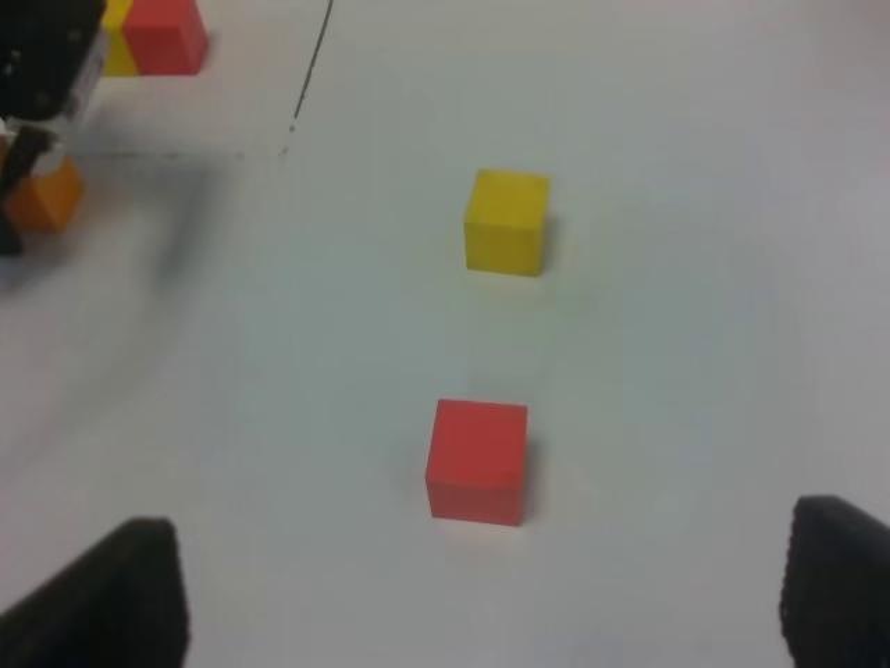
How far in the gripper's pointing direction does the yellow block at pixel [505, 219] lie beyond the fingertips?
33.3 cm

Robot, is the red cube at pixel [477, 451] under 35 cm from your finger tips?
yes

Determine whether the yellow block at pixel [505, 219] is positioned to the right of the gripper in the frame.
yes

